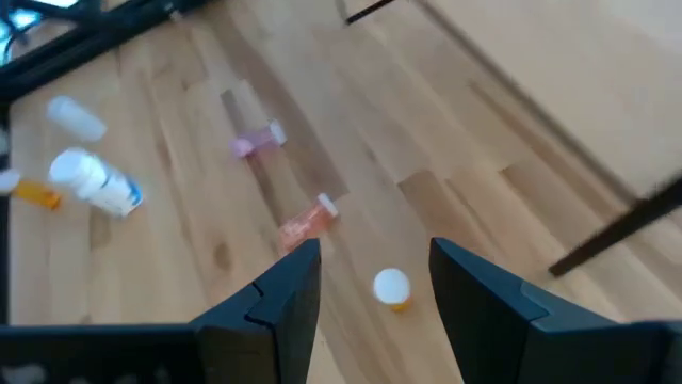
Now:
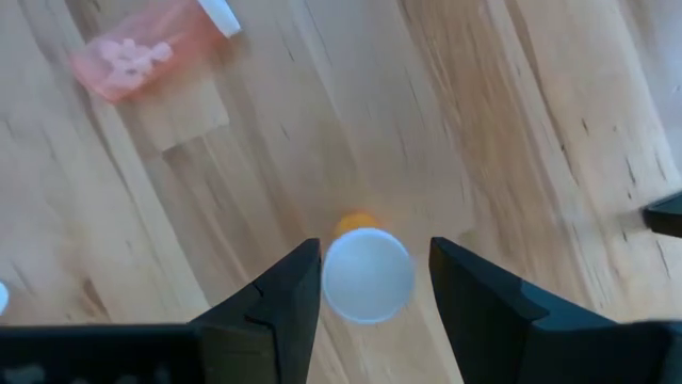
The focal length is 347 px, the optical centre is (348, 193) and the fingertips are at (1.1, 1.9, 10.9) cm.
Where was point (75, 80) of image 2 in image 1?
[271, 242]
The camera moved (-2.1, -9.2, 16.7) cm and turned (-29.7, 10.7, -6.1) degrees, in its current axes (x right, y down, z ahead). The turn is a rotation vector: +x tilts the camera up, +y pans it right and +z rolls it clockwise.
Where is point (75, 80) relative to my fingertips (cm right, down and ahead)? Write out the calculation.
In image 1: (271, 242)
Lens distortion: small
With the camera's turn undone = (271, 242) rotated by (29.7, -10.7, 6.1) degrees = (194, 38)
Disparity in x = 194 − 75 = 119 px
Pixels from centre = 194 − 348 = -154 px
Depth = (focal length × move right − pixels from centre × move ahead) / disparity = (347 × (-2.1) − (-154) × 16.7) / 119 = (-728.7 − (-2571.8)) / 119 = 1843.1 / 119 = 15.5 cm
Right of the camera ≈ -12.4 cm
Down from the camera ≈ -5.1 cm
From the fingertips = (right, down, depth) − fingertips = (-12.4, -5.1, 15.5) − (1.1, 1.9, 10.9) = (-13.5, -7.0, 4.6) cm
Between the fingers? no
